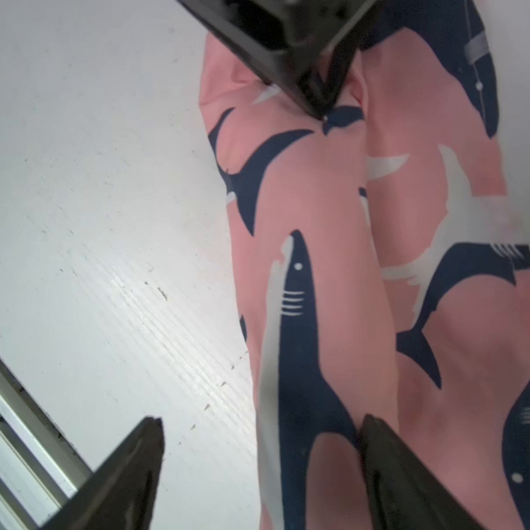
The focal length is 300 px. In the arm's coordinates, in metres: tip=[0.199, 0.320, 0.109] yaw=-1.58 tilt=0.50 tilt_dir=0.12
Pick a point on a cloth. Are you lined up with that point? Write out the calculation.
Cloth: at (461, 388)
Going straight down, the gripper lands at: (257, 409)
Error right in the picture: about 0.113 m
Error up in the picture: about -0.011 m, after correcting for the viewing angle (in raw pixels, the point is above the landing spot)
Picture right, in the arm's axes = (cos(yaw), sin(yaw)) = (cos(-1.58), sin(-1.58)) = (-0.009, -1.000)
Picture up, in the arm's axes = (-sin(yaw), cos(yaw)) = (1.000, -0.009)
Move = error right * picture right + error up * picture up = 0.113 * (-0.009, -1.000) + (-0.011) * (1.000, -0.009) = (-0.012, -0.113) m
New position = tip + move = (0.199, 0.320) + (-0.012, -0.113) = (0.187, 0.207) m
Distance to move = sqrt((-0.012)^2 + (-0.113)^2) = 0.114 m
Lined up (within 0.02 m)? 0.114 >= 0.02, so no
